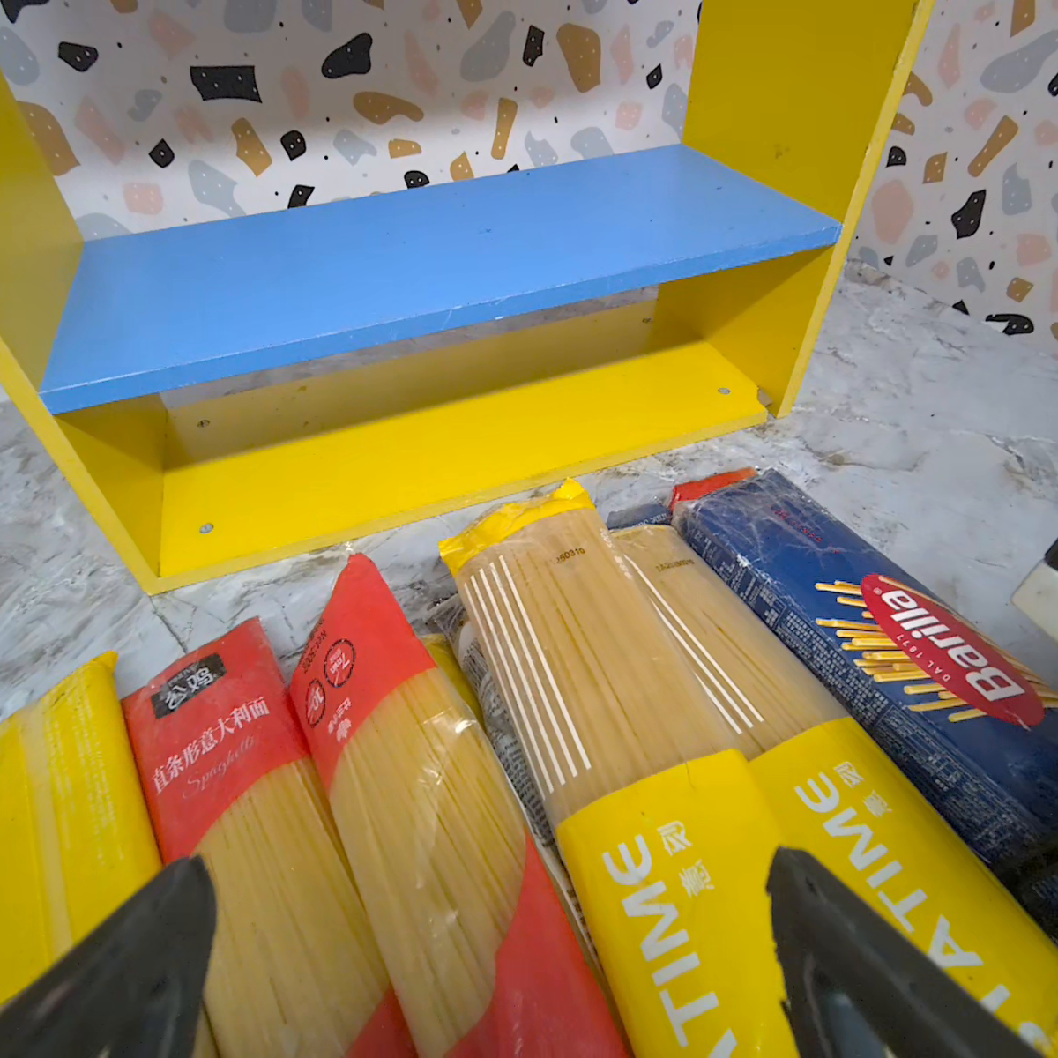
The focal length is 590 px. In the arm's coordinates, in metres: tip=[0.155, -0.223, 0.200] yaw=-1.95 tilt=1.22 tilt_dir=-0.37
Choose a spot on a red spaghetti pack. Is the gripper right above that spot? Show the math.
Red spaghetti pack: pixel (497, 986)
Going straight down, the gripper lands at: (489, 1030)
Error right in the picture ≈ 0.002 m
Error up in the picture ≈ 0.011 m
Picture right, in the arm's axes = (cos(yaw), sin(yaw)) = (cos(-1.95), sin(-1.95)) = (-0.370, -0.929)
Picture up, in the arm's axes = (-sin(yaw), cos(yaw)) = (0.929, -0.370)
Move = error right · picture right + error up · picture up = 0.002 · (-0.370, -0.929) + 0.011 · (0.929, -0.370) = (0.009, -0.006) m
Target = tip + move = (0.155, -0.223) + (0.009, -0.006) = (0.164, -0.229) m
Distance to move = √(0.009² + (-0.006)²) = 0.011 m
Lined up (within 0.02 m)? 0.011 < 0.02, so yes
